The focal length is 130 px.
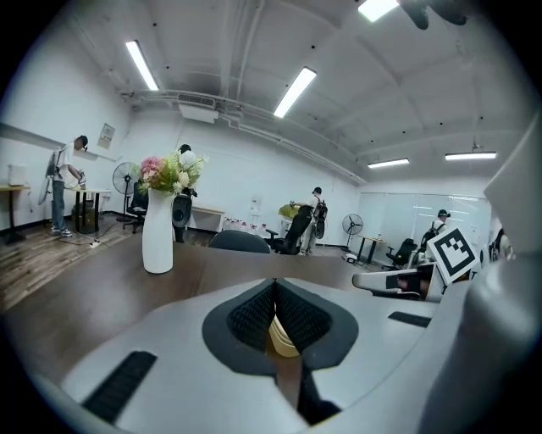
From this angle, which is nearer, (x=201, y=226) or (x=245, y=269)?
(x=245, y=269)

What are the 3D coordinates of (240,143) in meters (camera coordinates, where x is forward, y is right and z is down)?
(2.982, -0.787, -1.841)

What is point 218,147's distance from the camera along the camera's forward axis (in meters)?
2.825

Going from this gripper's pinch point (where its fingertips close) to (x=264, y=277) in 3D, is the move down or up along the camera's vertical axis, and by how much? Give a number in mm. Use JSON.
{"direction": "down", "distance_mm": 164}

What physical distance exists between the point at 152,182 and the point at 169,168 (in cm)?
5.5

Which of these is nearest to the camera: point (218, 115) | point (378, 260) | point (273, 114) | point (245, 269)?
point (245, 269)

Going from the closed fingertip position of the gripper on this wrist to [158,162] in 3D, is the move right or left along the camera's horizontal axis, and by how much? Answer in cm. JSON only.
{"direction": "left", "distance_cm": 25.7}

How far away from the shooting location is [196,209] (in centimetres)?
216.5

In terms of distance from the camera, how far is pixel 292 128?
315.6cm

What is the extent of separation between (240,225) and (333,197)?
3139 millimetres

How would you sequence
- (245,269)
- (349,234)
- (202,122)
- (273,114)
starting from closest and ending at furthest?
(245,269) < (273,114) < (202,122) < (349,234)

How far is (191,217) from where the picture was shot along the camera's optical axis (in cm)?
280.1

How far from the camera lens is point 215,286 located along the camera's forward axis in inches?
12.25

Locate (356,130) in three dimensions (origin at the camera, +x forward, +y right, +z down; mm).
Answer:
(2747, 2367, -2328)

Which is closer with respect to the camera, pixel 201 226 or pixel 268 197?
pixel 201 226

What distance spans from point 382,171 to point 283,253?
463.5cm

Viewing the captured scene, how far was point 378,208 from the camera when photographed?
3543 mm

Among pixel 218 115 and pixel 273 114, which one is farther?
pixel 218 115

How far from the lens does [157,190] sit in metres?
0.257

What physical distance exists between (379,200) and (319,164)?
7.979 ft

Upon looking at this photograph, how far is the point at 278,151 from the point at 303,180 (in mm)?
1108

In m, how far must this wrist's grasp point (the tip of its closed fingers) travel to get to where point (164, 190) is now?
0.334

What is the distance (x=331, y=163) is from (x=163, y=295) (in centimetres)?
402.3

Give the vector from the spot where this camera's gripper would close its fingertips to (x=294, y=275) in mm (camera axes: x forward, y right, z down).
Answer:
(361, 84, 185)

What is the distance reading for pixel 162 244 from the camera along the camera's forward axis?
0.284m

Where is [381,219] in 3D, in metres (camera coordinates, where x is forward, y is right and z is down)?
(3.392, 3.588, 0.147)

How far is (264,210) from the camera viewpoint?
331.1 centimetres
